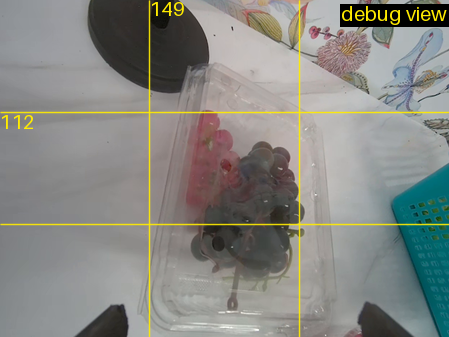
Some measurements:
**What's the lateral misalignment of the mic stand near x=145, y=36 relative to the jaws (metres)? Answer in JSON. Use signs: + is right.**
{"right_m": -0.089}

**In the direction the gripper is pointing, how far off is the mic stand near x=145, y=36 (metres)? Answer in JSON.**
{"result_m": 0.186}

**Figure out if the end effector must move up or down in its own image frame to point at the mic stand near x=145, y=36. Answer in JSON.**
{"result": "up"}

